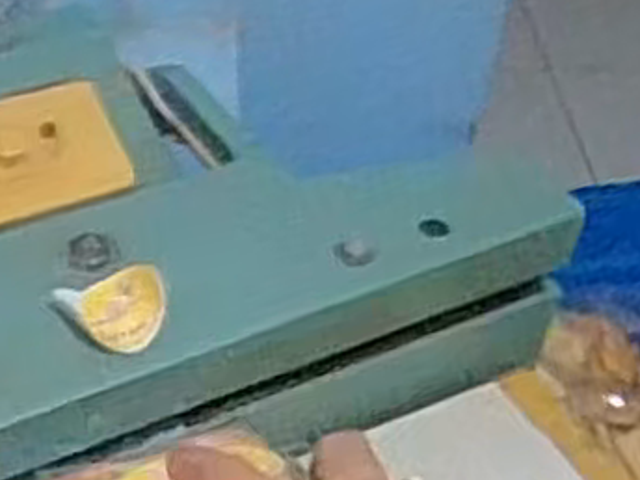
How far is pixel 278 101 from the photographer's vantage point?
1145 mm

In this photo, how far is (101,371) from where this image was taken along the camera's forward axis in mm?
574

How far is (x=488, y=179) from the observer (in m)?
0.67

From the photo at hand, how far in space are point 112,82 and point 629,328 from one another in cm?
70.7

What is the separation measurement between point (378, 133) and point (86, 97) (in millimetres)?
505

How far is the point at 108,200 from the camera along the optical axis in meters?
0.66

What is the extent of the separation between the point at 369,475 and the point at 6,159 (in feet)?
0.94

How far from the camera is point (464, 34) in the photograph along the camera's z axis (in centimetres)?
114.9

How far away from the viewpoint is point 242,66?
1.13m

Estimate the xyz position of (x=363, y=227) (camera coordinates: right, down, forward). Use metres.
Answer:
(0.019, -0.006, 0.650)

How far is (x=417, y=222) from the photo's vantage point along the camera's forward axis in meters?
0.65

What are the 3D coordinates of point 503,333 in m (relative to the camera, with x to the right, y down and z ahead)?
(0.089, 0.046, 0.701)

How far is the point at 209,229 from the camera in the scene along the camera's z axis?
0.65m

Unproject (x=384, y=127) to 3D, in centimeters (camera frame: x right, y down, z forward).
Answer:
(5.2, -9.5, 116.2)

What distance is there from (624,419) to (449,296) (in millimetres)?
536

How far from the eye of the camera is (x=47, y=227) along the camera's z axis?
649 millimetres
